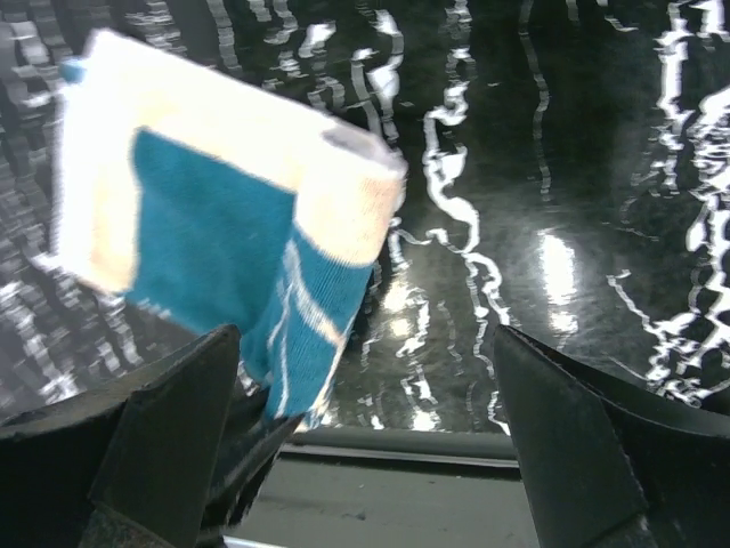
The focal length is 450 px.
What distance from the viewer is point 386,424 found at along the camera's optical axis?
0.361 metres

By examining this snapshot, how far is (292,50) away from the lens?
0.889 ft

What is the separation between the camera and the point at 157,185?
1.031 feet

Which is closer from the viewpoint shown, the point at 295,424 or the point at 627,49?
the point at 627,49

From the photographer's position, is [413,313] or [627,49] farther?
[413,313]

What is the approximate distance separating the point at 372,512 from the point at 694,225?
0.339 m

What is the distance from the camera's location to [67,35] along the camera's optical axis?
1.043ft

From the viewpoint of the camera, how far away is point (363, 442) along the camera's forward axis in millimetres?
381

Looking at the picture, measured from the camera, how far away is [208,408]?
12.0 centimetres

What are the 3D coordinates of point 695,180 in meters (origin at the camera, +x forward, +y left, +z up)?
(0.229, -0.169, 0.051)

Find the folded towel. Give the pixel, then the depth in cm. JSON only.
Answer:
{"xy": [217, 206], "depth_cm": 30.6}

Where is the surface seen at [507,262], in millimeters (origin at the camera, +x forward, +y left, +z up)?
(278, -86, 10)

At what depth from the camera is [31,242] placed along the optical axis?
0.417 meters

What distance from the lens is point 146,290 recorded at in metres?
0.357

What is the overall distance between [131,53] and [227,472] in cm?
28.0

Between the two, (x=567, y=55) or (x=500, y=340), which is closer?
(x=500, y=340)

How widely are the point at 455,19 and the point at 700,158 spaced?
145 millimetres

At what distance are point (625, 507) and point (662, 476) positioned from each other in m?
0.013
